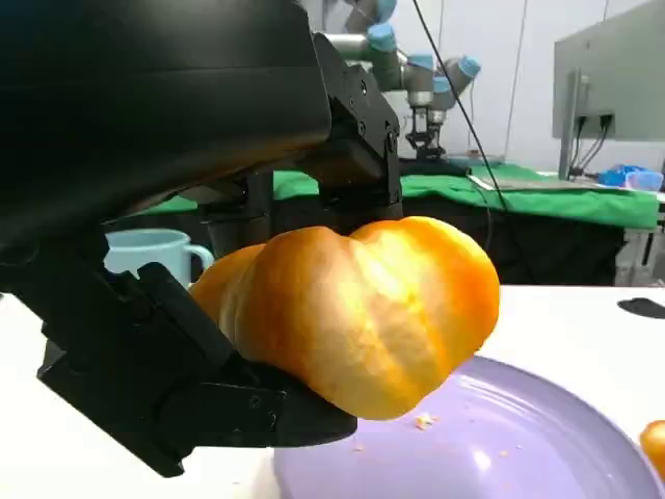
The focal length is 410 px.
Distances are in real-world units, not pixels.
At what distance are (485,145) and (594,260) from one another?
1.31 m

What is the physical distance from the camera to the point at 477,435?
0.839ft

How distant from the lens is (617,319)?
1.486ft

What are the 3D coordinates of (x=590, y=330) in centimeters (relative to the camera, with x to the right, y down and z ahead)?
(26.6, 8.4, 42.7)

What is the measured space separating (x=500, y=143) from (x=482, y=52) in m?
0.43

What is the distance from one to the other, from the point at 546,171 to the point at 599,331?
6.056 ft

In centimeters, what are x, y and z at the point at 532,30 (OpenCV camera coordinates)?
(90.0, -102.4, 187.3)

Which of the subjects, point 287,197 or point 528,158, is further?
point 528,158

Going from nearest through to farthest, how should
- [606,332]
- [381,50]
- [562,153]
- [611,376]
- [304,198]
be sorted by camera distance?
1. [611,376]
2. [606,332]
3. [304,198]
4. [381,50]
5. [562,153]

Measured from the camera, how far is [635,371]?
34.7 cm

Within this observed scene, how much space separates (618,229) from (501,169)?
55.7 cm

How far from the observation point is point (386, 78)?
1123 mm

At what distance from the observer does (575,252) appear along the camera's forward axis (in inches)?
32.21

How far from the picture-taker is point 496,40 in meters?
1.88

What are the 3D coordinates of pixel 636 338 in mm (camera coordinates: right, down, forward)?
(303, 89, 410)

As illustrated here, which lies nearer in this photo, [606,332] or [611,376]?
[611,376]

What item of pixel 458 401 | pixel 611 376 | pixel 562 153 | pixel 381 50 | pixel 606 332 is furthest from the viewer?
pixel 562 153

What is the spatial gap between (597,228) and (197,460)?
2.760 feet

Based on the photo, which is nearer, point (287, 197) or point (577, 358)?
point (577, 358)

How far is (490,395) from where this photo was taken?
0.29m

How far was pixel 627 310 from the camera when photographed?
480 millimetres

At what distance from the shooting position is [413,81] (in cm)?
113.3

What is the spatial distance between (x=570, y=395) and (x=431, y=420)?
0.10 m
